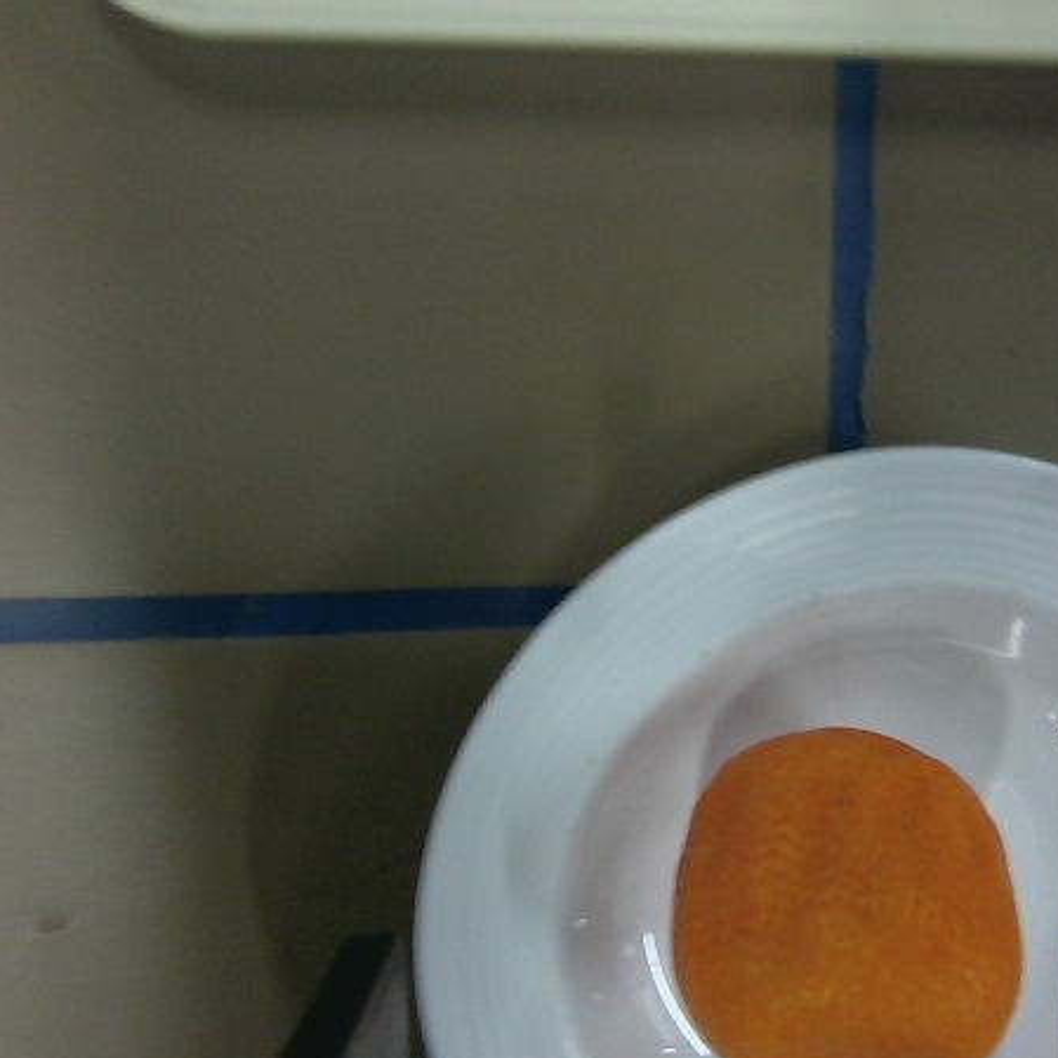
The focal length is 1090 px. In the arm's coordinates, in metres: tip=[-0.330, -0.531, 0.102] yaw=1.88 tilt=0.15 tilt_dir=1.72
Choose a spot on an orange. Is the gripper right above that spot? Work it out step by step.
Orange: at (849, 953)
Spot straight below the gripper: (643, 774)
Error right in the image ≈ 0.029 m
Error up in the image ≈ -0.018 m
Image right, in the arm's axes = (cos(yaw), sin(yaw)) = (cos(1.88), sin(1.88)) = (-0.304, 0.953)
Image up, in the arm's axes = (-sin(yaw), cos(yaw)) = (-0.953, -0.304)
Move = error right · image right + error up · image up = 0.029 · (-0.304, 0.953) + (-0.018) · (-0.953, -0.304) = (0.008, 0.033) m
Goal = tip + move = (-0.330, -0.531) + (0.008, 0.033) = (-0.322, -0.498) m
Distance to move = √(0.008² + 0.033²) = 0.034 m
Lined up (within 0.02 m)? 0.034 ≥ 0.02, so no
